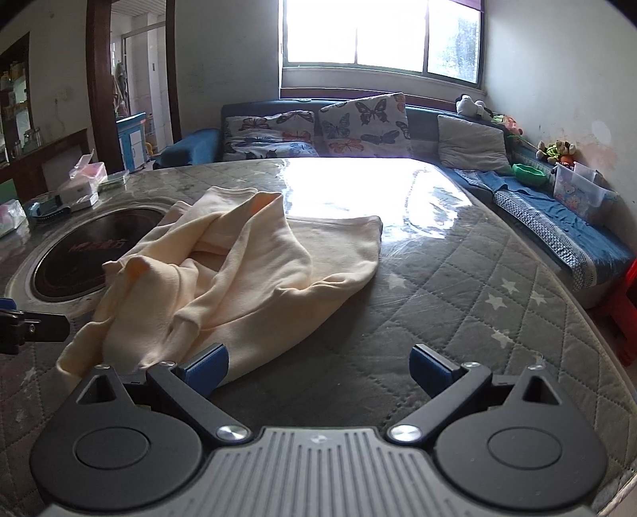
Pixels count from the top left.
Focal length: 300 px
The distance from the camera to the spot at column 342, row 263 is 27.4cm.
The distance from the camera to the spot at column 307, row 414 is 16.1cm.
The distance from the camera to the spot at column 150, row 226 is 36.1cm.
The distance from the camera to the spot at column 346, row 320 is 22.5cm.
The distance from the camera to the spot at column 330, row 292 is 19.8cm.
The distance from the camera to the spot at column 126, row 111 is 282.5cm.
